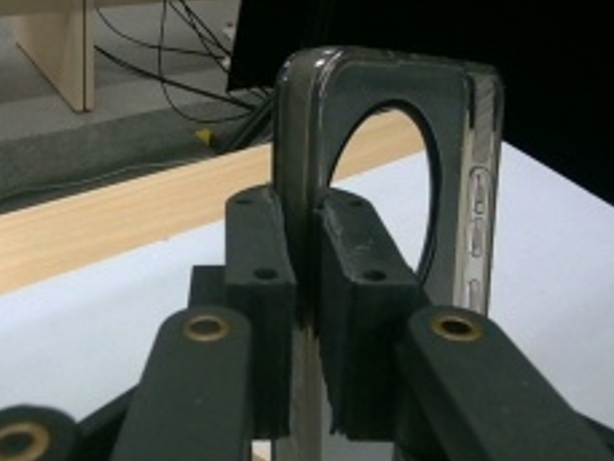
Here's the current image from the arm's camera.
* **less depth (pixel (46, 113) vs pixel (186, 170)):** Pixel (186, 170)
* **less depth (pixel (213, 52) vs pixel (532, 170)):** Pixel (532, 170)
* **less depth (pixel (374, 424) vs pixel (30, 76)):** Pixel (374, 424)
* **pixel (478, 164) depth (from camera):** 14.2 cm
